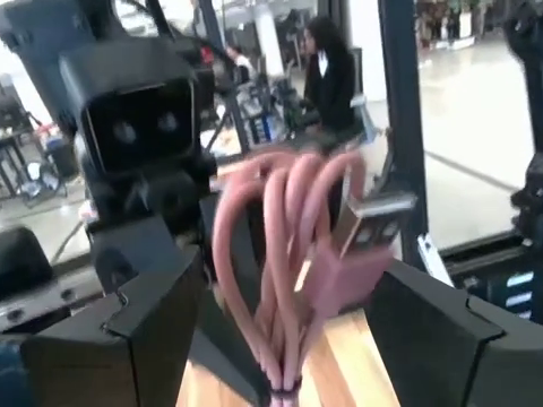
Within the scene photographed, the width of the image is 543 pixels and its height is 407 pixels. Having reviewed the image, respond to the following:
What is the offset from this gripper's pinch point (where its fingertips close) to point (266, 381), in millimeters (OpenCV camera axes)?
(-5, 38, 9)

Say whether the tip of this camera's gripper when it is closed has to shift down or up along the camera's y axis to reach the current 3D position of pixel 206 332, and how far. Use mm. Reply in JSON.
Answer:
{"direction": "down", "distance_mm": 23}

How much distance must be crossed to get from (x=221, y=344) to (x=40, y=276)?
0.083m

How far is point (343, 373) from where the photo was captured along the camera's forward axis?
21.27 inches

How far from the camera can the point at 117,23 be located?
0.186 metres

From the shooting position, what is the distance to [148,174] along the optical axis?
6.53 inches

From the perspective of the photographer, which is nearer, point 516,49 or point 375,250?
point 375,250

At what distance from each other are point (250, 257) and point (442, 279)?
1.782ft

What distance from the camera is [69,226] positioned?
3805 millimetres

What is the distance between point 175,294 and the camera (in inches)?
3.08

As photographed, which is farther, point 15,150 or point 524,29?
point 15,150

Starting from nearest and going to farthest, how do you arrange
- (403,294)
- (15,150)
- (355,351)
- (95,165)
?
(403,294), (95,165), (355,351), (15,150)

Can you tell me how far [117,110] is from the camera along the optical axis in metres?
0.141

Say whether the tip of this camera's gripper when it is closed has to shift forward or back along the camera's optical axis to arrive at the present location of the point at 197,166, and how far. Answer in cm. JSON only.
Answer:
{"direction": "forward", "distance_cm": 6.7}

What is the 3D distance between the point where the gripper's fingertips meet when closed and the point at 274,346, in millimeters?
25

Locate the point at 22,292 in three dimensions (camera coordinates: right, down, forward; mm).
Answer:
(-100, 36, 140)

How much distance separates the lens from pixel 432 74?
17.721ft

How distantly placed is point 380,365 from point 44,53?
1.813ft

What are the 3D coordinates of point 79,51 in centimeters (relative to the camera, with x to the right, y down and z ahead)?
(-7.7, -6.1, 14.3)

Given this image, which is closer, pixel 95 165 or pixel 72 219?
pixel 95 165

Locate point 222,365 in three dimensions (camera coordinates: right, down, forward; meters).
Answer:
(-0.017, 0.055, 0.122)

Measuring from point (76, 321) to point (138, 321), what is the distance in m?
0.011

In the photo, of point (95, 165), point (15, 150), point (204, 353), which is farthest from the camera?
point (15, 150)

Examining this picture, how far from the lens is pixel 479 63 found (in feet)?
17.598

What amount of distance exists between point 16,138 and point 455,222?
5514mm

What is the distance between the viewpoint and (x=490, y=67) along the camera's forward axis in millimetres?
5305

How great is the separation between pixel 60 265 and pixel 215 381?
48.9cm
